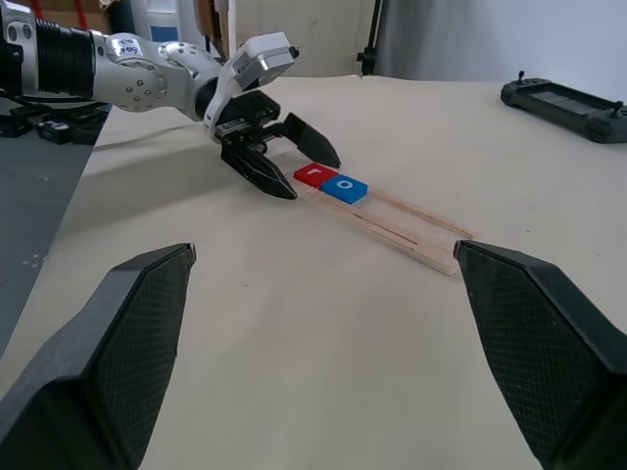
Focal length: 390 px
What's the depth of pixel <36, 67> in this frame?
1) 148.0 centimetres 2) 86.3 centimetres 3) 50.3 centimetres 4) 29.3 centimetres
Answer:
4
Find the real distance, not the image one, between pixel <278, 413> and pixel <299, 125>.
1) 17.4 centimetres 2) 6.3 centimetres 3) 29.0 centimetres 4) 10.5 centimetres
Answer:
3
Tell me how far into the scene pixel <531, 395> sits, measured from the camera.
1) 7.1 centimetres 2) 5.0 centimetres
Answer:
1
Not the pixel distance, the real one: how far is pixel <531, 395> from pixel <542, 378>?
Answer:
0.5 centimetres.
Is pixel <138, 324> less than 3 centimetres from the camera?
1) Yes 2) No
Answer:
2
Which one is deeper in the image, pixel <299, 125> or pixel <542, 378>?
1) pixel <299, 125> 2) pixel <542, 378>
Answer:
1
How far is pixel <212, 110> from where the picture was taken?
1) 34.0 centimetres 2) 54.9 centimetres
Answer:
1
Report the depth value at pixel <278, 413>.
1) 8.7 centimetres 2) 17.9 centimetres
Answer:
2
